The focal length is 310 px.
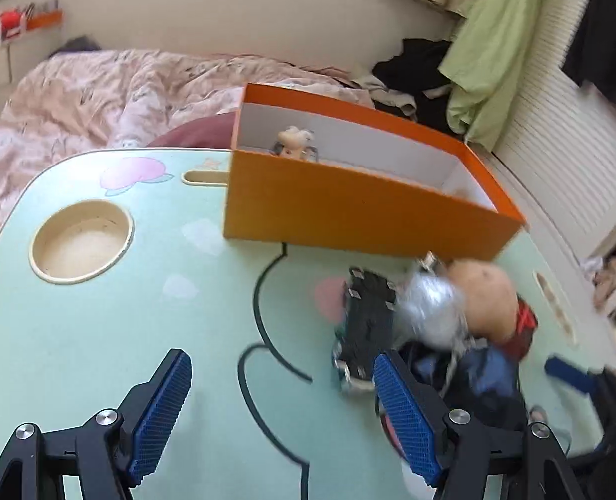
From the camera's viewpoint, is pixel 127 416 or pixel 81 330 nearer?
pixel 127 416

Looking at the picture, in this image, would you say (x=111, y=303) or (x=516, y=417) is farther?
(x=111, y=303)

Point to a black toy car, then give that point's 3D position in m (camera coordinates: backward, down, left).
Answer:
(364, 325), at (-0.152, 0.038, -0.029)

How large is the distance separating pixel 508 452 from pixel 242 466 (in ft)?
0.355

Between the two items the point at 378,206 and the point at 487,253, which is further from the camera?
the point at 487,253

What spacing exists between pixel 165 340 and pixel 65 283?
0.260 feet

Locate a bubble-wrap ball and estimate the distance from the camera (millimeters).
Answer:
(429, 307), 145 millimeters

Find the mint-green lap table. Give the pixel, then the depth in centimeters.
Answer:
(83, 340), 12.5 centimeters

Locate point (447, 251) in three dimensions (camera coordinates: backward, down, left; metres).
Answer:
(-0.225, -0.001, -0.110)

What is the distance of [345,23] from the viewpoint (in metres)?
1.087

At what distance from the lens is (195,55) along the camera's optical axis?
3.547 feet

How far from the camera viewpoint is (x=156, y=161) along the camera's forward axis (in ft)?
0.800

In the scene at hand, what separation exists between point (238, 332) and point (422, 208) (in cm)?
13.5

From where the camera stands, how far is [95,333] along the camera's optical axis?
0.428 feet

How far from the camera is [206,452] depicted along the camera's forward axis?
0.359ft

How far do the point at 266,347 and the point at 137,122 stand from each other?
540 millimetres

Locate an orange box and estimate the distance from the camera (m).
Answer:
(362, 210), 0.188 m

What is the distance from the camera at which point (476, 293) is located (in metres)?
0.155

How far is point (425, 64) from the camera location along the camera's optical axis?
41.54 inches

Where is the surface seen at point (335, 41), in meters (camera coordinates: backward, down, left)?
(-1.155, -0.946, -0.147)

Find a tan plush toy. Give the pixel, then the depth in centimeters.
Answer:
(482, 295), 15.5 centimeters

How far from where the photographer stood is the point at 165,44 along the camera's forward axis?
3.301 ft
